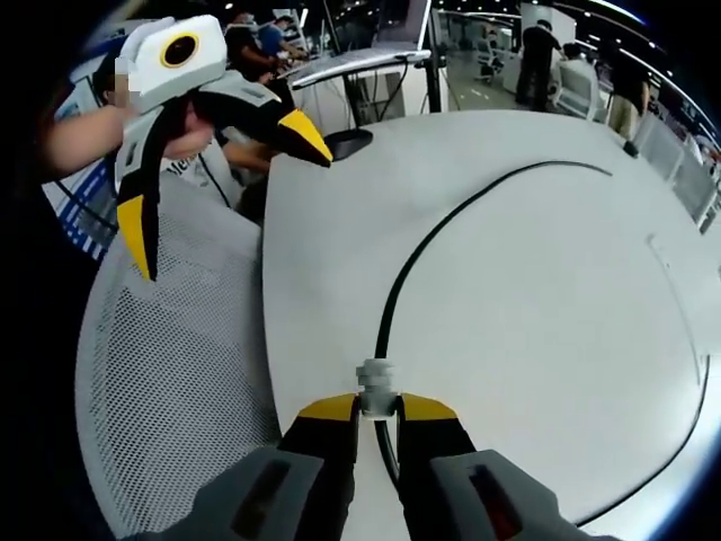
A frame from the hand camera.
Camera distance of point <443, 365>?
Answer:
It's roughly 17.3cm from the lens.
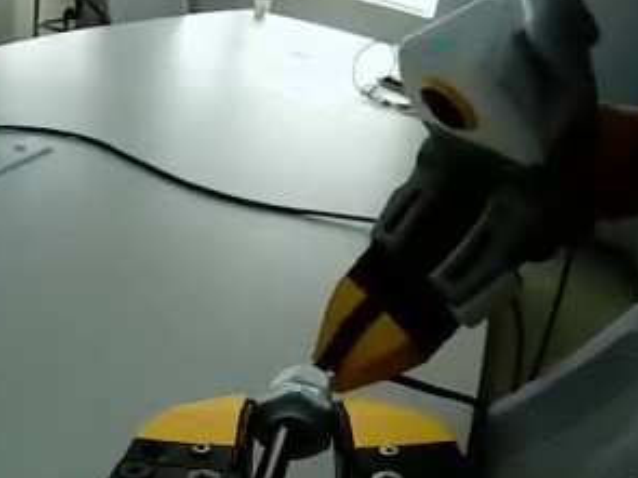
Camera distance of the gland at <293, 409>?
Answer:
It's roughly 11.9cm from the lens.
